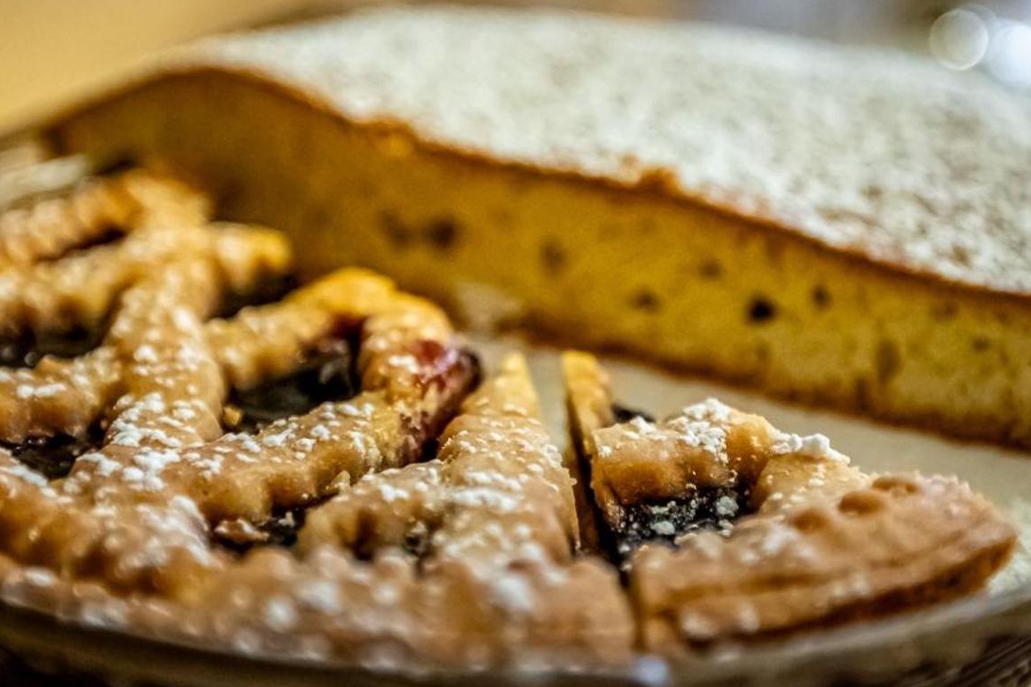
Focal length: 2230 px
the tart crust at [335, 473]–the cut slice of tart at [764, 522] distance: 8.3 cm.
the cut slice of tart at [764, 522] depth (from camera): 38.8 cm.
